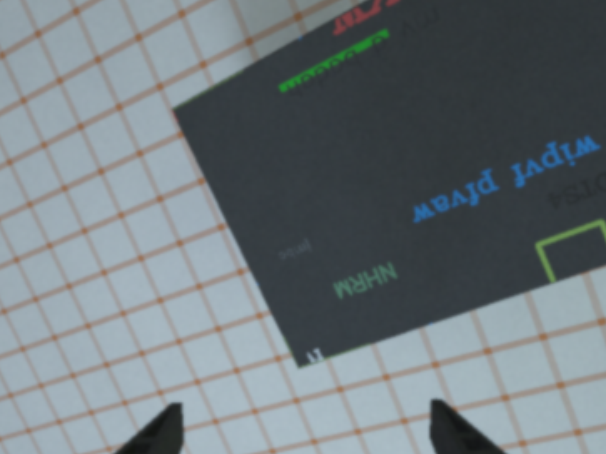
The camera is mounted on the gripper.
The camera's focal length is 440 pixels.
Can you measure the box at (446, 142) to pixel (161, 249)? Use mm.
roughly 170 millimeters
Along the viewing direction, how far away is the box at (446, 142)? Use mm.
Roughly 113 millimeters from the viewpoint.
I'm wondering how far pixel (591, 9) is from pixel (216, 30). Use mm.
It's about 155 millimeters.
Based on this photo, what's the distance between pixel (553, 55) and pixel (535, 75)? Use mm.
That's roughly 6 millimeters.
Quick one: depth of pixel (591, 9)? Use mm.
About 99 millimeters from the camera.
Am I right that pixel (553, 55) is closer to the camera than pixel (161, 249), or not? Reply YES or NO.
YES
